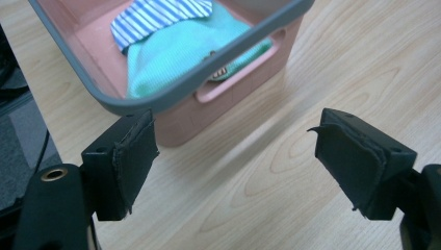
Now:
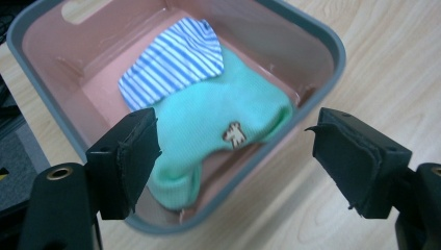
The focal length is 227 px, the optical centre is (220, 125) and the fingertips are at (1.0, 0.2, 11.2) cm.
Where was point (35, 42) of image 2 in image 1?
out of view
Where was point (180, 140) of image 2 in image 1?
[162, 64]
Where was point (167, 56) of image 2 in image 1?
[160, 0]
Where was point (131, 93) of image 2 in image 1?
[122, 32]
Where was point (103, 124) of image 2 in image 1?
[92, 62]
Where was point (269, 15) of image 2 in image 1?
out of view
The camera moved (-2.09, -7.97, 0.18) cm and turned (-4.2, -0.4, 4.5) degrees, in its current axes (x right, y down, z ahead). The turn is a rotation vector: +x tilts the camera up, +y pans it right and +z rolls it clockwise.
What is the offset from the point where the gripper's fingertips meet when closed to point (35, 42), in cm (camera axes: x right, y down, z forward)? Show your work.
In image 1: out of view, so can't triangulate
Depth by eye ≈ 23.5 cm
Right of the camera ≈ -19.4 cm
Down from the camera ≈ -8.7 cm
Offset = (right, down, depth) - fingertips = (-19.4, -8.7, 23.5) - (1.0, 0.2, 11.2) = (-20.4, -8.9, 12.3) cm
If I closed now, would that point be between the fingertips? no
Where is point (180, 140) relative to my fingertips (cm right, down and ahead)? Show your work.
In image 1: (162, 64)
Lens distortion: small
With the camera's turn undone = (162, 64) rotated by (4.2, 0.4, -4.5) degrees = (157, 51)
Shift in y = 51 - 140 = -89 px
Pixels from centre = 51 - 125 = -74 px
Depth = (focal length × move down - pixels from centre × move ahead) / shift = (227 × (-7.97) - (-74) × 0.18) / (-89) = (-1809.19 - (-13.32)) / (-89) = -1795.87 / (-89) = 20.2 cm
Right of the camera = (x - centre x) × depth / focal length = (180 - 220) × 20.2 / 227 = -3.6 cm
Down from the camera = (y - centre y) × depth / focal length = (140 - 125) × 20.2 / 227 = 1.3 cm
Offset = (right, down, depth) - fingertips = (-3.6, 1.3, 20.2) - (1.0, 0.2, 11.2) = (-4.6, 1.1, 9.0) cm
If I closed now, would that point be between the fingertips? no
